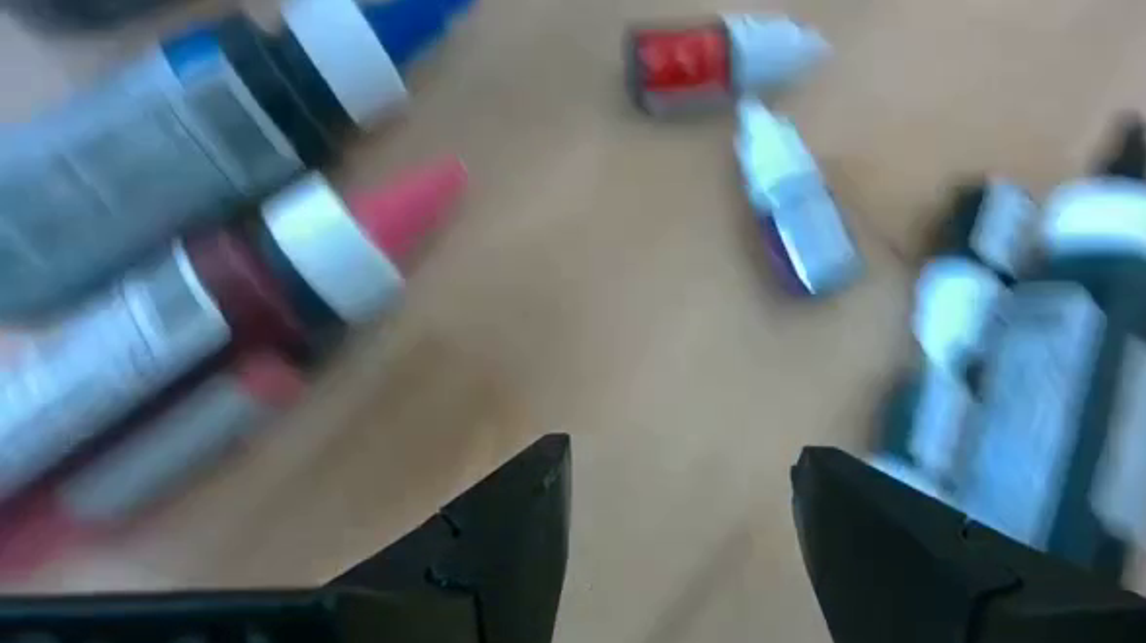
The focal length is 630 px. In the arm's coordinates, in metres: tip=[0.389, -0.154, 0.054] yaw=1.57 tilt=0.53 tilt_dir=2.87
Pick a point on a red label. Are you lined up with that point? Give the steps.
Red label: at (683, 55)
Going straight down, the gripper lands at: (645, 462)
Error right in the picture ~ 0.005 m
Error up in the picture ~ 0.093 m
Picture right, in the arm's axes = (cos(yaw), sin(yaw)) = (cos(1.57), sin(1.57)) = (0.001, 1.000)
Picture up, in the arm's axes = (-sin(yaw), cos(yaw)) = (-1.000, 0.001)
Move = error right * picture right + error up * picture up = 0.005 * (0.001, 1.000) + 0.093 * (-1.000, 0.001) = (-0.093, 0.005) m
Goal = tip + move = (0.389, -0.154) + (-0.093, 0.005) = (0.296, -0.149) m
Length of the move = sqrt((-0.093)**2 + 0.005**2) = 0.093 m
Lined up (within 0.02 m)? 0.093 >= 0.02, so no
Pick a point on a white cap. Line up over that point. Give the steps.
White cap: at (340, 262)
Going straight down, the gripper lands at: (645, 462)
Error right in the picture ~ -0.065 m
Error up in the picture ~ 0.039 m
Picture right, in the arm's axes = (cos(yaw), sin(yaw)) = (cos(1.57), sin(1.57)) = (0.001, 1.000)
Picture up, in the arm's axes = (-sin(yaw), cos(yaw)) = (-1.000, 0.001)
Move = error right * picture right + error up * picture up = -0.065 * (0.001, 1.000) + 0.039 * (-1.000, 0.001) = (-0.039, -0.065) m
Goal = tip + move = (0.389, -0.154) + (-0.039, -0.065) = (0.350, -0.219) m
Length of the move = sqrt((-0.039)**2 + (-0.065)**2) = 0.076 m
Lined up before the move (within 0.02 m)? 0.076 >= 0.02, so no
